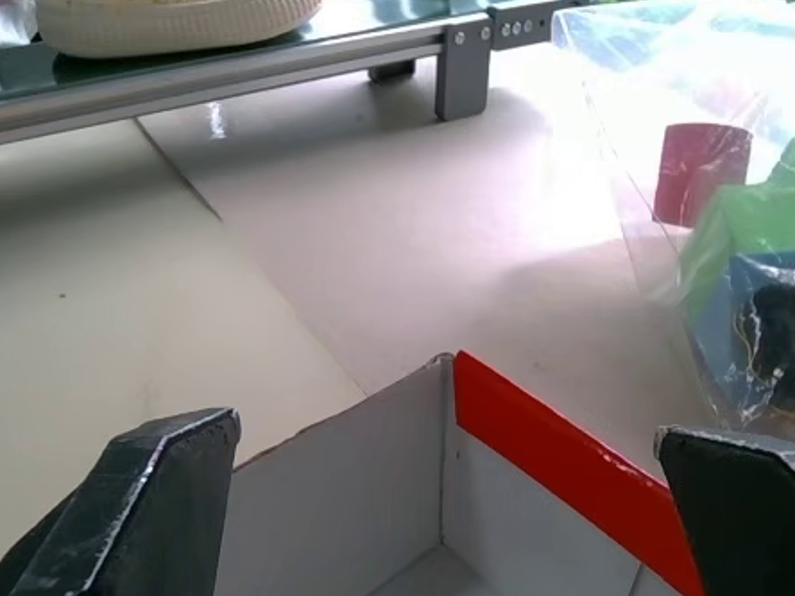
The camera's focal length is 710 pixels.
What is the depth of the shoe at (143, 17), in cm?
40.2
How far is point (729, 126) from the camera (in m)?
0.310
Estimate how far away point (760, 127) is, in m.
0.309
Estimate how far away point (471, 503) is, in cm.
22.6
